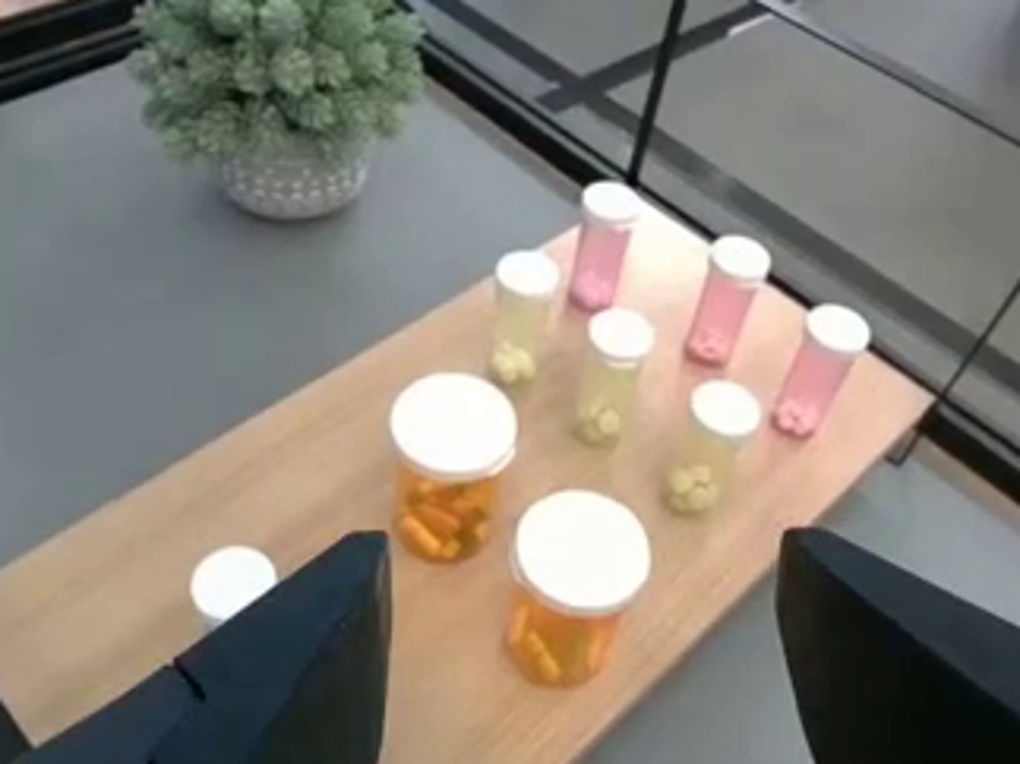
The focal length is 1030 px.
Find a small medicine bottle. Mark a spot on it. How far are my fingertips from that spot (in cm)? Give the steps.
Where the fingertips would meet: pixel (613, 593), depth ≈ 10.9 cm
Small medicine bottle: pixel (576, 544), depth ≈ 33.8 cm
Forward = object depth - fingertip depth = 33.8 - 10.9 = 22.9 cm
Right of the fingertips ≈ 1.0 cm
Down from the fingertips ≈ 2.3 cm
Distance = √(forward² + right² + down²) = √(22.9² + 1.0² + 2.3²) = 23.0 cm
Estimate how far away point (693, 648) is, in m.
0.397
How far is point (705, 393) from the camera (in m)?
0.414
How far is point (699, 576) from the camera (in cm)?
41.3
